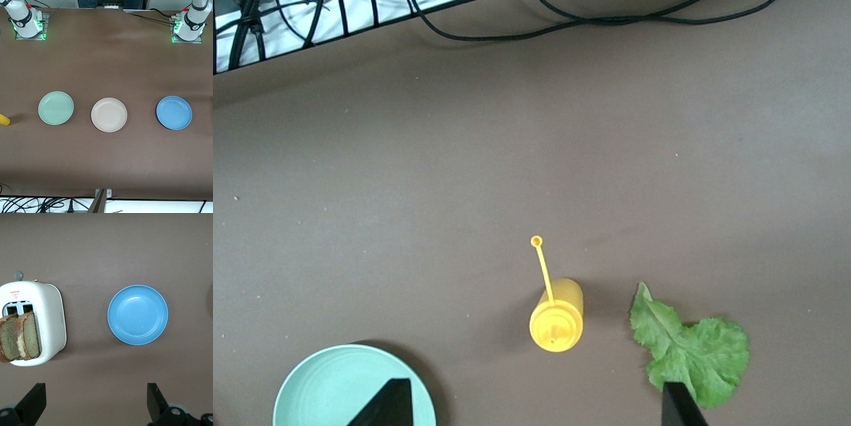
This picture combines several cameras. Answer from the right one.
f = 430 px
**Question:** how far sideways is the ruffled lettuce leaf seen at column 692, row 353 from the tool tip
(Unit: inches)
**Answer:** right by 6.3 inches

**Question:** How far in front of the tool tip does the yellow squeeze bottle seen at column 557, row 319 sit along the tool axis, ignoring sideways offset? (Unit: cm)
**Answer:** 19.9 centimeters

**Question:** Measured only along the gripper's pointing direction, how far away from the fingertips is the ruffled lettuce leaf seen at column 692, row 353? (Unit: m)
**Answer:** 0.327 meters

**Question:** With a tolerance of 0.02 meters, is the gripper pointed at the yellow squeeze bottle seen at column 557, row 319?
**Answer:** nope

